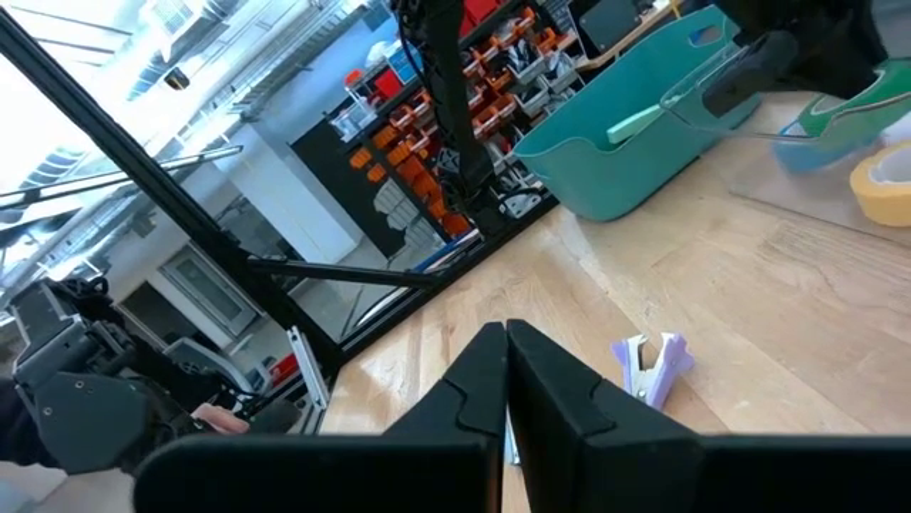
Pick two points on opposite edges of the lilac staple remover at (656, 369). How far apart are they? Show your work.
Physical size: about 4.7 cm
Edges: (623, 380), (692, 358)
Apparent size = sqrt((692 - 623)^2 + (380 - 358)^2) = 72 px
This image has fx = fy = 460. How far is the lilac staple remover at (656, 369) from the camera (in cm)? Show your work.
Depth = focal length * physical size / apparent size = 460 * 4.7 / 72 = 30.0 cm
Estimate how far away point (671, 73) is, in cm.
62.8
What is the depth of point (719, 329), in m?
0.32
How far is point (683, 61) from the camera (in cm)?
60.8
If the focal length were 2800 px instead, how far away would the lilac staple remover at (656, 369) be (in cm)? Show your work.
Depth = focal length * physical size / apparent size = 2800 * 4.7 / 72 = 182.8 cm
